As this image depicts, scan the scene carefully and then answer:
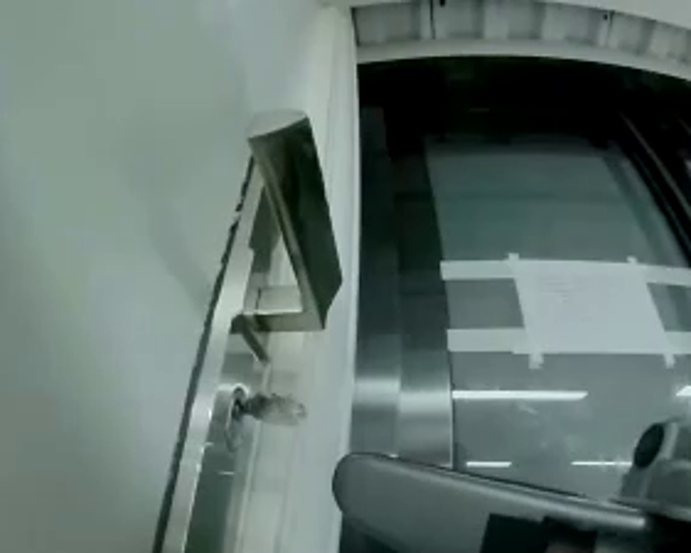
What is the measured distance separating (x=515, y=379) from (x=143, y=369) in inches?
29.10

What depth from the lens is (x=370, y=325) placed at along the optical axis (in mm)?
693

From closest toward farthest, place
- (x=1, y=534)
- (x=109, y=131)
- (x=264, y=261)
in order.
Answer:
(x=1, y=534) → (x=109, y=131) → (x=264, y=261)

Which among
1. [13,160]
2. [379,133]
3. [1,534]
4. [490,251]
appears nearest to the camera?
[1,534]

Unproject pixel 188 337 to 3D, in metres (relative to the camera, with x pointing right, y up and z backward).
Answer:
(-0.080, -0.029, -0.177)

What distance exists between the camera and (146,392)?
0.135 meters

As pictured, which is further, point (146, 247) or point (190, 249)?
point (190, 249)

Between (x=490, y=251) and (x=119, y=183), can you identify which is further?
(x=490, y=251)

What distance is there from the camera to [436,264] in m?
0.918

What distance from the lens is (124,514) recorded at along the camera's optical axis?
104 mm

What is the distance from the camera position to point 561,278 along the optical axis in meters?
0.862

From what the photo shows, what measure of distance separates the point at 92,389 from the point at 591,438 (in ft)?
2.647

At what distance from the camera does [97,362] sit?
10.9 centimetres

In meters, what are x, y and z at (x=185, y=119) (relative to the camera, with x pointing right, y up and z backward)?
(-0.083, 0.091, -0.195)

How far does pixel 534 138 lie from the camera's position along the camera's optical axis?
122.5 centimetres

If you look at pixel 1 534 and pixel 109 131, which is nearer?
pixel 1 534

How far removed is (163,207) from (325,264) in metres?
0.085

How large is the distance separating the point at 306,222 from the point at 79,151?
0.097 metres

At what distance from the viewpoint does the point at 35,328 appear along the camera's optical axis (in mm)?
85

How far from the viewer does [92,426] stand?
100 millimetres

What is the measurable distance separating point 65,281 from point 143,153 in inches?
3.06

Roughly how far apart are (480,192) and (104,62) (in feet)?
3.478

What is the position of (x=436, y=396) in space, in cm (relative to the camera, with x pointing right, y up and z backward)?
(18.2, -22.3, -70.0)
